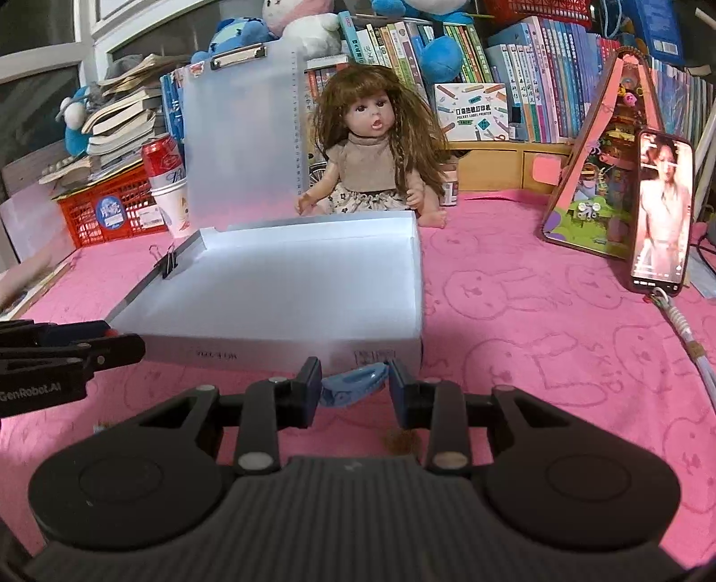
Seen from the camera, the surface at (487, 22) lies at a depth of 44.4 centimeters.
Between the surface at (496, 150) and the surface at (343, 411), the one closer to the camera is the surface at (343, 411).
Measured in 3D, the distance from the surface at (343, 411) to the surface at (496, 150) is 46.0 centimeters.
The surface at (533, 148) sits 45.3 centimeters from the camera.
Along the optical axis, the surface at (480, 271) lies beyond the surface at (263, 541) by 28.9 centimeters.
